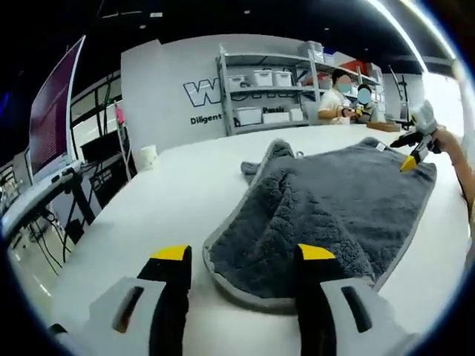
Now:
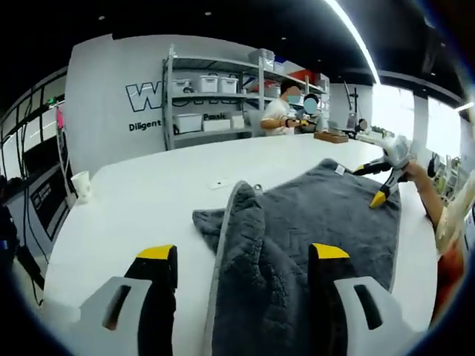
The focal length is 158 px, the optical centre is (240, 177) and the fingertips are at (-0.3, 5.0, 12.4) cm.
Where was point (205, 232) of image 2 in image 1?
[248, 173]
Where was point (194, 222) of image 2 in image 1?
[240, 168]
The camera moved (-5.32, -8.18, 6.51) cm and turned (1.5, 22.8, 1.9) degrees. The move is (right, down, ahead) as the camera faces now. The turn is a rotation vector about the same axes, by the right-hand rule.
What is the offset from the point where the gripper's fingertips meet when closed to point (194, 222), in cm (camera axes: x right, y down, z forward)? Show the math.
Match in image 1: (240, 168)
Lens distortion: small
With the camera's turn undone = (240, 168) rotated by (-1.5, -22.8, -1.9) degrees = (173, 173)
Disparity in y = 173 - 222 = -49 px
Pixels from centre = 173 - 177 = -4 px
Depth = (focal length * move down - pixels from centre * move ahead) / disparity = (158 * (-8.18) - (-4) * 6.51) / (-49) = (-1292.44 - (-26.04)) / (-49) = -1266.4 / (-49) = 25.8 cm
Right of the camera: about -8.0 cm
Down from the camera: about 7.8 cm
From the fingertips = (right, down, depth) - fingertips = (-8.0, 7.8, 25.8) - (-0.3, 5.0, 12.4) = (-7.7, 2.8, 13.4) cm
Between the fingers? no
